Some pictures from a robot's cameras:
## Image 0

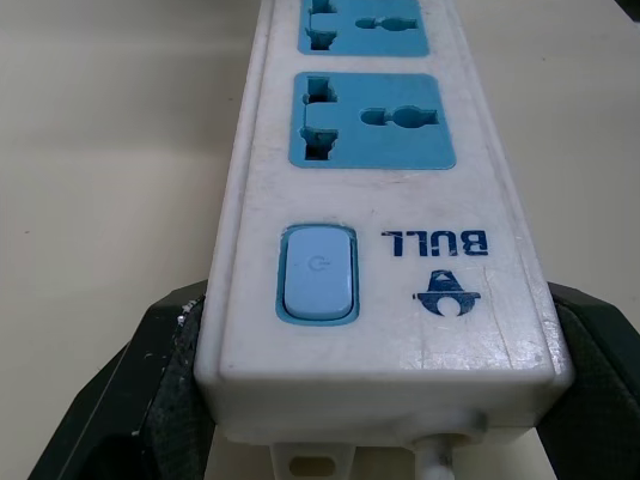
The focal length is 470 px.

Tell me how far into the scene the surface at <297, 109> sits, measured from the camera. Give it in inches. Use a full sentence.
Measured from the camera, the surface at <297, 109> is 4 inches away.
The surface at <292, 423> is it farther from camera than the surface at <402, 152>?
No.
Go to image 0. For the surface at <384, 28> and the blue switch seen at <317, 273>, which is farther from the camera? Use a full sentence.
Seen from the camera, of the surface at <384, 28> and the blue switch seen at <317, 273> the further one is the surface at <384, 28>.
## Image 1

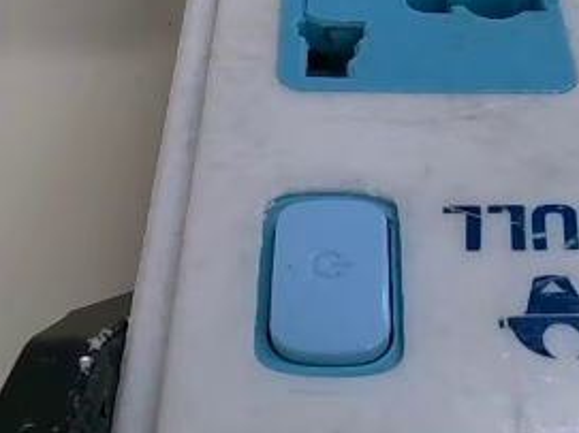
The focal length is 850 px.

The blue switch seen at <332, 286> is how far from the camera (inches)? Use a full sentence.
The blue switch seen at <332, 286> appears at a camera distance of 3 inches.
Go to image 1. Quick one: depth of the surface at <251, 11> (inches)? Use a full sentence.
From the look of it, the surface at <251, 11> is 4 inches from the camera.
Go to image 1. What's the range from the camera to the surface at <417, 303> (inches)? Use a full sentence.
The surface at <417, 303> has a depth from the camera of 3 inches.
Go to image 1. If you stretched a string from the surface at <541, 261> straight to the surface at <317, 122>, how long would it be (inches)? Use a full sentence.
The surface at <541, 261> and the surface at <317, 122> sit about 1 inch from each other.
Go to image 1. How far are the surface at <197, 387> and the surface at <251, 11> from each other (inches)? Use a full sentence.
The estimated distance from the surface at <251, 11> to the surface at <197, 387> is 2 inches.
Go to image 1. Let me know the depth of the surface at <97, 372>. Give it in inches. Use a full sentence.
Looking through the camera, the surface at <97, 372> is about 3 inches away.
